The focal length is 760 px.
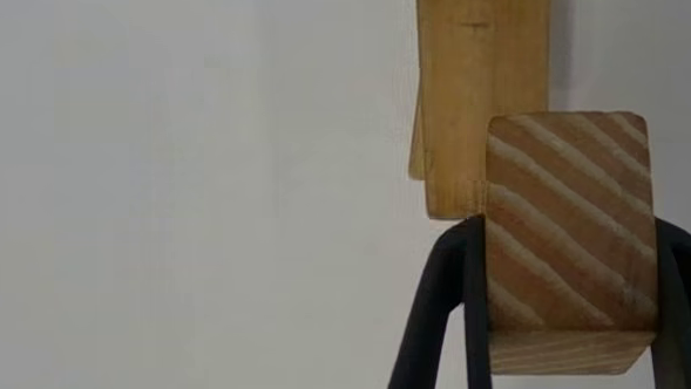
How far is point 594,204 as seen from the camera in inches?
4.18

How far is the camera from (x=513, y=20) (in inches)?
6.41

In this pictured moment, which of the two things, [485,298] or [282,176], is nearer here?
[485,298]

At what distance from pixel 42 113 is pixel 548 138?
0.192 meters

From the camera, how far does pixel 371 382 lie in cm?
26.3

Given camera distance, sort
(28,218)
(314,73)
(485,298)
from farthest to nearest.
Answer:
(28,218), (314,73), (485,298)

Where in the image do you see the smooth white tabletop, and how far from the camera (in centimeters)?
(47,312), 28.9 centimeters

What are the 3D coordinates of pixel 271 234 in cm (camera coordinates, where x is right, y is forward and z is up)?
(-2.2, 25.3, -1.3)

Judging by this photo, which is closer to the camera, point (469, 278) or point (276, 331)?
point (469, 278)

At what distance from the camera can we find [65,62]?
0.827 feet

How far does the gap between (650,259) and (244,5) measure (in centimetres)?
15.8

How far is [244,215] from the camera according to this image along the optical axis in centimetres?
25.3

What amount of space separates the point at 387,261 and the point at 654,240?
14.6cm

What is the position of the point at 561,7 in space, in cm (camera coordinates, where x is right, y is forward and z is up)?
(5.8, 20.2, 5.1)

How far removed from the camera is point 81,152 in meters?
0.262

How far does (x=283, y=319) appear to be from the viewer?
0.263 metres

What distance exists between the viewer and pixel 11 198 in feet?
0.904

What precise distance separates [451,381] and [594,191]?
159mm
